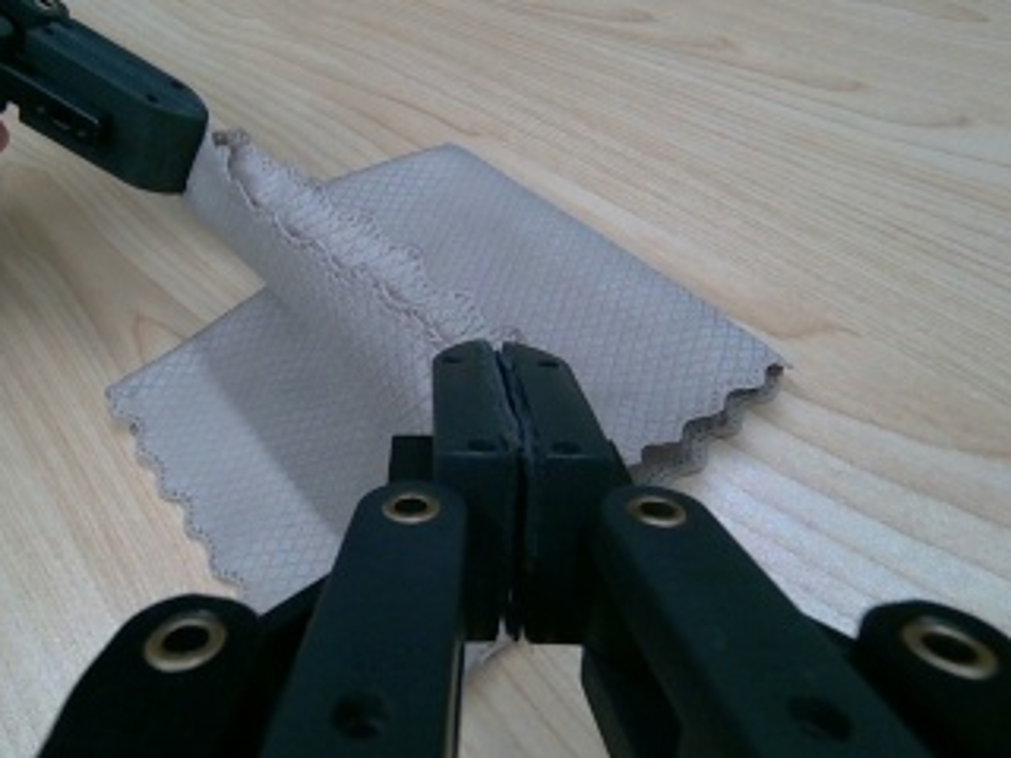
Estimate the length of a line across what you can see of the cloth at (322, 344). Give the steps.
Real size ≈ 14.7 cm
Edges: (114, 412), (622, 249)
Size in pixels = √((622 - 114)² + (412 - 249)²) = 534 px
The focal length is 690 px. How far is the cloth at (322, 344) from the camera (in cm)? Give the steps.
Distance from the camera = focal length · real size / size in pixels = 690 · 14.7 / 534 = 19.0 cm
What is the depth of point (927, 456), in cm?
14.8
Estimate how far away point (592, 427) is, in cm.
8.1
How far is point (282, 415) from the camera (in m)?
0.182
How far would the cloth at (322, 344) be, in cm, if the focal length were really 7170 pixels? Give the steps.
Distance from the camera = focal length · real size / size in pixels = 7170 · 14.7 / 534 = 197.4 cm
